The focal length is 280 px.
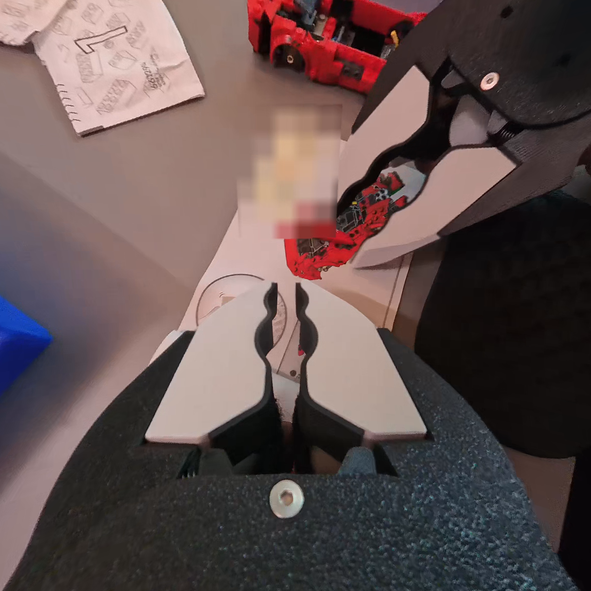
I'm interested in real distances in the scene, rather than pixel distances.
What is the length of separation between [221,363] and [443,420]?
2.33 inches

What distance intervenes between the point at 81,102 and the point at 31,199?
7.9cm

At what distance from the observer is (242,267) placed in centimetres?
18.7

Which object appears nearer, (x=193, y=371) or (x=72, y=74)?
(x=193, y=371)

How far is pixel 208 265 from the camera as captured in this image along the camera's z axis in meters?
0.19

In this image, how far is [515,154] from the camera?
12.7 cm

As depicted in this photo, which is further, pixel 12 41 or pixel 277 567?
pixel 12 41

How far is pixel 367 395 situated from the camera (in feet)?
0.24

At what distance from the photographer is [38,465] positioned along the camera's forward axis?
0.15m

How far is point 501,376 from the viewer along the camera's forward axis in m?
0.17

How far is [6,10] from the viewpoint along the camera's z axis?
205mm

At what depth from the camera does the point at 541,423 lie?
0.551 ft

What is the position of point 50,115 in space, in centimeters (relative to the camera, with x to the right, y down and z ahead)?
(-17.3, -12.5, 19.6)

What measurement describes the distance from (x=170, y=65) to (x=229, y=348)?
23.2 cm

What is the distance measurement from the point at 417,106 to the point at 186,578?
18.7cm

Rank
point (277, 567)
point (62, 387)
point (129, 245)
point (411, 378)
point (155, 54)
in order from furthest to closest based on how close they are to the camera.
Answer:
1. point (155, 54)
2. point (129, 245)
3. point (62, 387)
4. point (411, 378)
5. point (277, 567)

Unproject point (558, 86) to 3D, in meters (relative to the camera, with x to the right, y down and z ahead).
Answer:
(0.100, -0.080, 0.114)

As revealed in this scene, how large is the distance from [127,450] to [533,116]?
0.589 ft

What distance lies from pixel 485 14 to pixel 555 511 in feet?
0.87

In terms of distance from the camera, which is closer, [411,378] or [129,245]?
[411,378]

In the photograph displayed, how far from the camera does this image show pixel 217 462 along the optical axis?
5.7 cm

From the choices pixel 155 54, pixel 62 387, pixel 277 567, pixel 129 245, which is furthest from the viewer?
pixel 155 54

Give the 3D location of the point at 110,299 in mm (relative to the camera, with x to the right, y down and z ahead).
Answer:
(-116, 3, 172)
